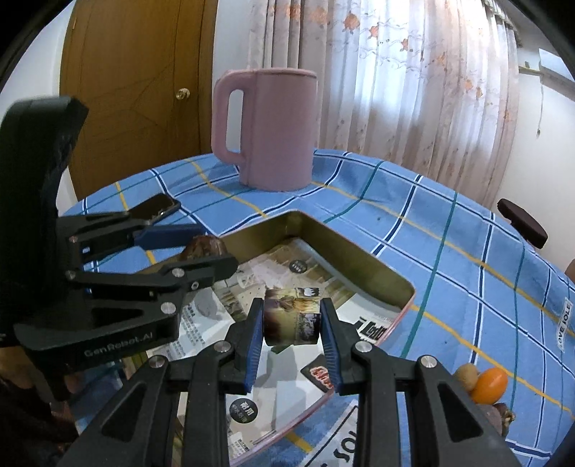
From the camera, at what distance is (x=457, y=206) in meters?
0.282

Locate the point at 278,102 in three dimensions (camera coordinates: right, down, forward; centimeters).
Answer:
(-1.8, -22.2, 28.7)

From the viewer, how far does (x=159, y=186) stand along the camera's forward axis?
34.0cm

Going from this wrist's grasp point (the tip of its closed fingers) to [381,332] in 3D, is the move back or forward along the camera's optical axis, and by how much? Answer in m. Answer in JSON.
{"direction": "forward", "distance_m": 0.032}

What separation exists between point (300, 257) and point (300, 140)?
0.211m

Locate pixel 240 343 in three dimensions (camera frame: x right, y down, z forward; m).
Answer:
(-0.020, 0.039, 0.082)

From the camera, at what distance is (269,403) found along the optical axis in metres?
0.120

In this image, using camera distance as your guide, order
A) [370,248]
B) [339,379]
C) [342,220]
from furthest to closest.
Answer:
[342,220] → [370,248] → [339,379]

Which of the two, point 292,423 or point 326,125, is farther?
point 326,125

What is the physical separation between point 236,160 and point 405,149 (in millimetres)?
1191

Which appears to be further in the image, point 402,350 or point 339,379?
point 402,350

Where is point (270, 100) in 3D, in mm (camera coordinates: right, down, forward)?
(-29, -226, 285)

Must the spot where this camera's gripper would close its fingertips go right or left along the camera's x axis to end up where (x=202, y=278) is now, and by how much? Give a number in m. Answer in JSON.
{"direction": "left", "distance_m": 0.050}

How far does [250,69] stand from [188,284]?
1.073 feet

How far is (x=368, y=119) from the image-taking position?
964 mm

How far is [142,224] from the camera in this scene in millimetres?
137

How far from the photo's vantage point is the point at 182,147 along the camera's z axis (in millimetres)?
875

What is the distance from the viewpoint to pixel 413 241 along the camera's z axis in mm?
277

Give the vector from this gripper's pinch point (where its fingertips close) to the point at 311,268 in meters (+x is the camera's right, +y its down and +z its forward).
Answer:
(0.021, -0.015, 0.096)

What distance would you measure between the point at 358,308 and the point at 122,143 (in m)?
1.115

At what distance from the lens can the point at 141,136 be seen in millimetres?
746

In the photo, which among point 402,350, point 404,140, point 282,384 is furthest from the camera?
point 404,140

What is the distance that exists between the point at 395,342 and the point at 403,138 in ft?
4.126

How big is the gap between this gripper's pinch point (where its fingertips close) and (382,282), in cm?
9.3

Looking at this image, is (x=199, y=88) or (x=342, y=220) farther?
(x=199, y=88)

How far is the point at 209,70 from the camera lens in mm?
697

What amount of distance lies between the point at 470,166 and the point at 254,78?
6.156 ft
